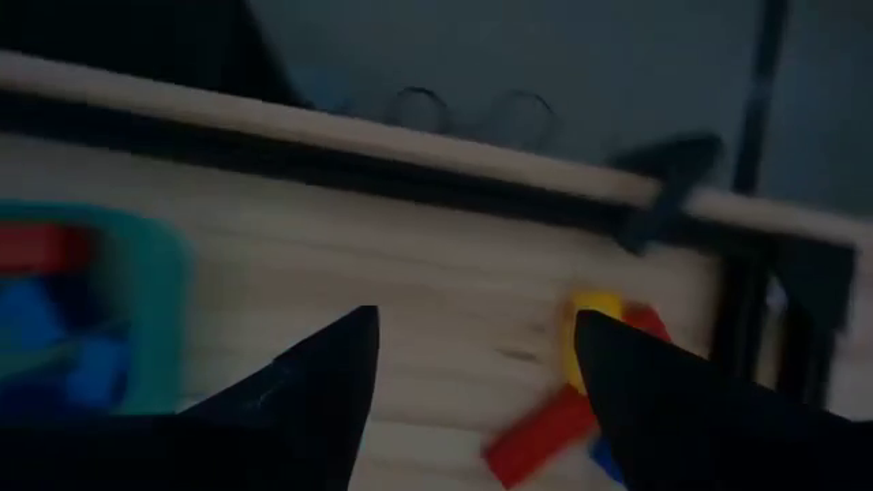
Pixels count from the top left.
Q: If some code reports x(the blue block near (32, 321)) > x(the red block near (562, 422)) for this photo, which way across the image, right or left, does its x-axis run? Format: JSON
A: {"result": "left"}
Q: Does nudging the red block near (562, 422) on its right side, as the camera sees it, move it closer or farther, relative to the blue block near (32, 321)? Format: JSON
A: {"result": "closer"}
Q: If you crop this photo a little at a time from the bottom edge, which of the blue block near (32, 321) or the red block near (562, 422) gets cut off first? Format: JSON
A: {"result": "the red block"}
